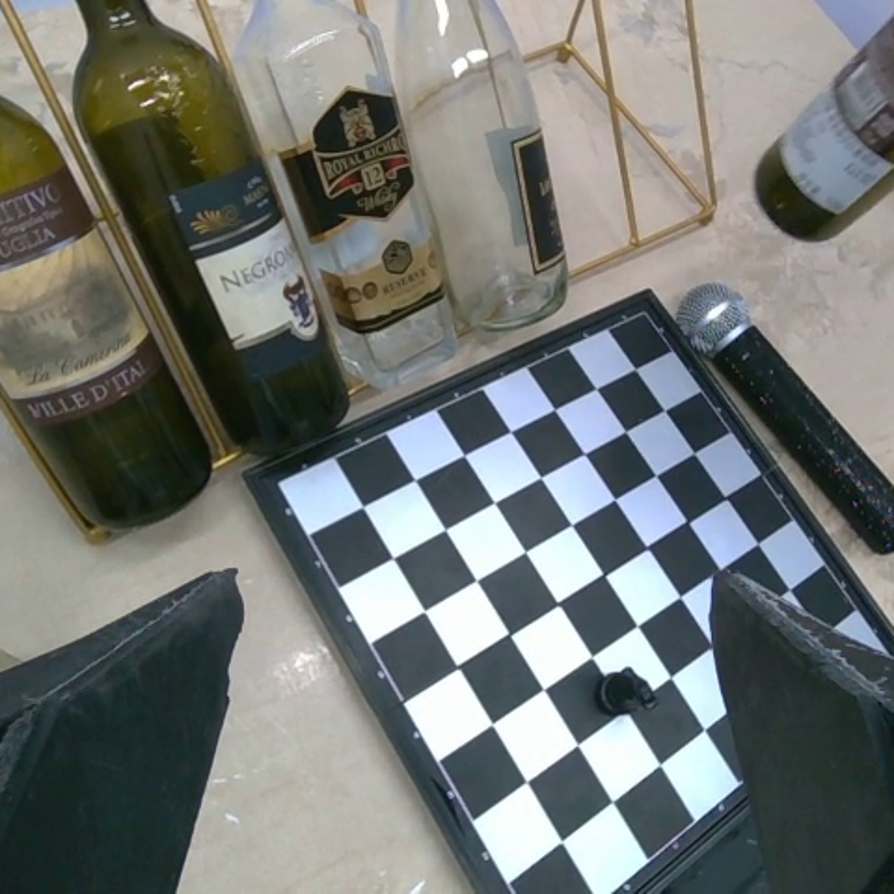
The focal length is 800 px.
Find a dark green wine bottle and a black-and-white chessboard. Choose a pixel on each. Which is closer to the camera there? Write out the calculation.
Dark green wine bottle: pixel (161, 116), depth ≈ 35.4 cm
Black-and-white chessboard: pixel (513, 522), depth ≈ 48.7 cm
Comparison: 35.4 < 48.7
Answer: dark green wine bottle
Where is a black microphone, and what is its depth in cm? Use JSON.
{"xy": [716, 321], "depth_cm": 56.2}
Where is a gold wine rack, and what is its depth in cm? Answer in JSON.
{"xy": [561, 51], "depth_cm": 68.7}
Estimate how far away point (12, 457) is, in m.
0.45
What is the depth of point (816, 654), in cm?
9.9
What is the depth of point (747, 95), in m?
0.73
